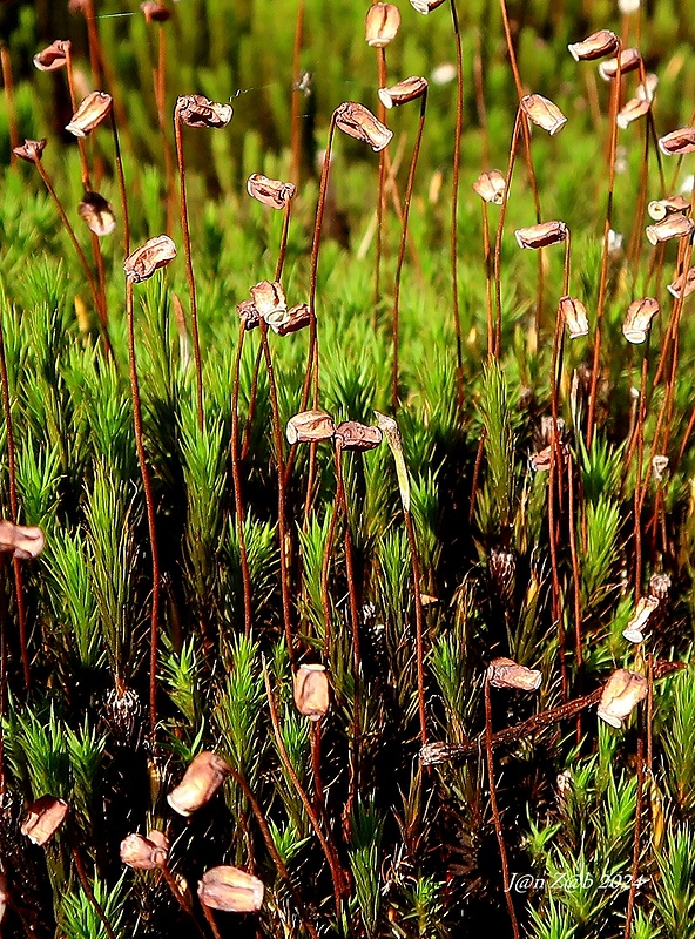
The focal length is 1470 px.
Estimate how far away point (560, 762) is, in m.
0.13
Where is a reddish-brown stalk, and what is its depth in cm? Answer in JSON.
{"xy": [147, 504], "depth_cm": 12.0}
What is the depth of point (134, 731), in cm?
12.3
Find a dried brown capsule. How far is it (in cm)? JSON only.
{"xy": [198, 783], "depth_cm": 10.3}
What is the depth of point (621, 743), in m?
0.13
